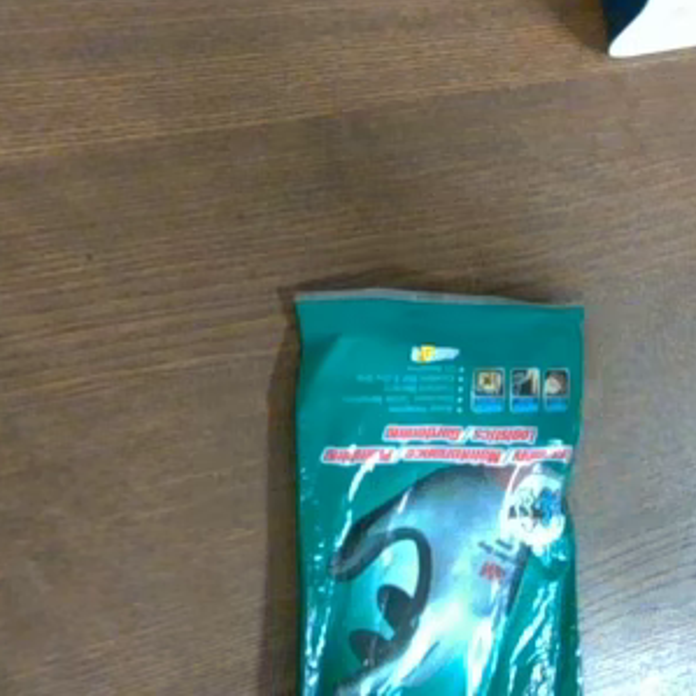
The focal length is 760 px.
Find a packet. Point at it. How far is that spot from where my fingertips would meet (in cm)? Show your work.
Where the fingertips would meet: at (338, 544), depth ~ 9.5 cm
Packet: at (443, 378), depth ~ 34.0 cm
Ahead = object depth - fingertip depth = 34.0 - 9.5 = 24.5 cm
Right of the fingertips ~ 4.5 cm
Down from the fingertips ~ 1.2 cm
Straight-line distance = sqrt(ahead**2 + right**2 + down**2) = sqrt(24.5**2 + 4.5**2 + 1.2**2) = 24.9 cm
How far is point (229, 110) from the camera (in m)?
0.34
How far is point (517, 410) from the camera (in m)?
0.34
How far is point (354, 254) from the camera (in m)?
0.35
